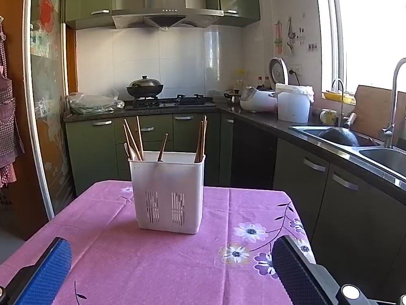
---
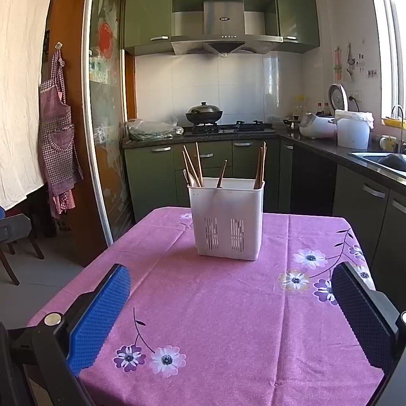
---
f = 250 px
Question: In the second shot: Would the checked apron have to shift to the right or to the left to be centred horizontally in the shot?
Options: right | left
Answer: right

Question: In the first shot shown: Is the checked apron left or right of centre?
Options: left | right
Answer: left

